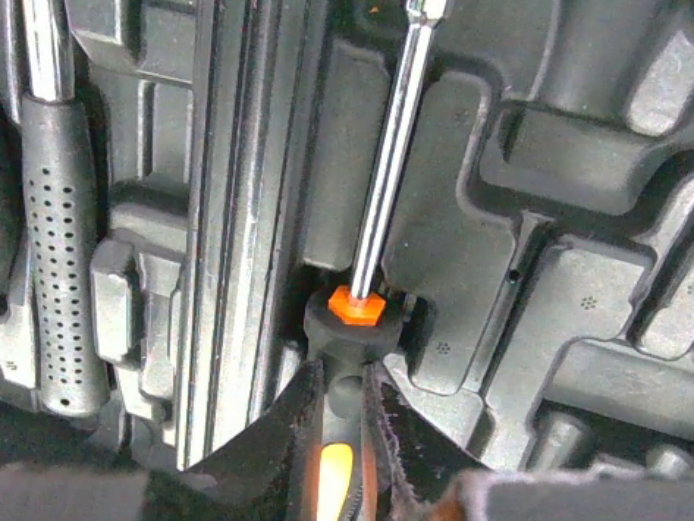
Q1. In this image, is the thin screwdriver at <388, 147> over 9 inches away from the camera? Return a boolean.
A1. false

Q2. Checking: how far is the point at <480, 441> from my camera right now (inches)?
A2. 5.6

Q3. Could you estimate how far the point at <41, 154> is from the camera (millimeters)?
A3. 133

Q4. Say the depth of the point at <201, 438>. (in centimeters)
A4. 14.9

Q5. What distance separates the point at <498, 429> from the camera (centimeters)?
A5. 13.9

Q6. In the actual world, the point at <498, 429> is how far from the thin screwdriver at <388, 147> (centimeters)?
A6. 7.5

